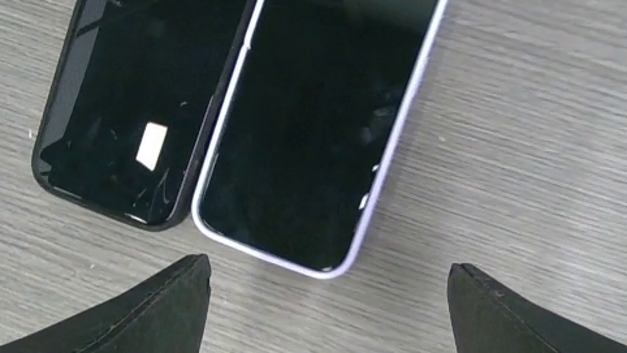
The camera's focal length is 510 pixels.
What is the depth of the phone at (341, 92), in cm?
21.4
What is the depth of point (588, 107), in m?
0.211
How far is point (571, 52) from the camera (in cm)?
21.1
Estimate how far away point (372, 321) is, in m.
0.226
